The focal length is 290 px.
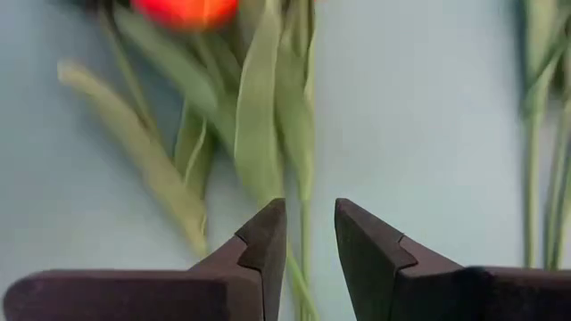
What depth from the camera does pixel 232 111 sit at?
0.402 feet

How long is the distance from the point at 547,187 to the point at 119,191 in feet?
0.995

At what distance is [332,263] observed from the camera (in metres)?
0.175

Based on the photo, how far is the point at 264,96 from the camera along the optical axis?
121 mm

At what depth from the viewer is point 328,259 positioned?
0.567ft

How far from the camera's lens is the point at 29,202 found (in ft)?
0.366

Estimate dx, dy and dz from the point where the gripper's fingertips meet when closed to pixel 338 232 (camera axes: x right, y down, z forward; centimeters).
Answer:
(0.7, 0.4, -1.1)

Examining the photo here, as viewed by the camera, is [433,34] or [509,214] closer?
[433,34]

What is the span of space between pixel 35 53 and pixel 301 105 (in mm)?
102

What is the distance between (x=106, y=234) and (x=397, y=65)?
165 mm

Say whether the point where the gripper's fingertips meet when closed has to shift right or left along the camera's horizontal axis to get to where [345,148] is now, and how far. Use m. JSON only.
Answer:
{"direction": "right", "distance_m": 0.022}

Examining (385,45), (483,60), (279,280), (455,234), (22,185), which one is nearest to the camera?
(279,280)

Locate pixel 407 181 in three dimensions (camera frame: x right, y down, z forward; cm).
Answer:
(7.5, 1.1, 17.9)

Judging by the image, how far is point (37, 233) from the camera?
115 mm

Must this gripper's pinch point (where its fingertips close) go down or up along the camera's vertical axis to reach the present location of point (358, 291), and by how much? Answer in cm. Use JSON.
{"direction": "down", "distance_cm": 1.7}

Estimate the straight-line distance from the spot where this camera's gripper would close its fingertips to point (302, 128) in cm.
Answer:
4.6

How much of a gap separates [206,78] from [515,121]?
21.0 centimetres

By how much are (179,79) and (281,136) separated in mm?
51

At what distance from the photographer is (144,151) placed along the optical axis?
11.9 cm

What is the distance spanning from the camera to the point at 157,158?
121 mm

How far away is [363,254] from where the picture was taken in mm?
77

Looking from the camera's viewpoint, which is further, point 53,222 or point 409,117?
point 409,117

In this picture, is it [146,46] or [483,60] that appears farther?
[483,60]

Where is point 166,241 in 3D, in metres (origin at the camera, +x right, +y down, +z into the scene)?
(-0.056, 0.036, 0.134)

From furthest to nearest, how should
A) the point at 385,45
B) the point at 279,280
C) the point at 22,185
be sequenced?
the point at 385,45, the point at 22,185, the point at 279,280

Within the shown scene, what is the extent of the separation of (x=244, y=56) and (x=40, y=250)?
0.378 feet

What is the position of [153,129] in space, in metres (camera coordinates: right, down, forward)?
(-0.057, -0.014, 0.122)
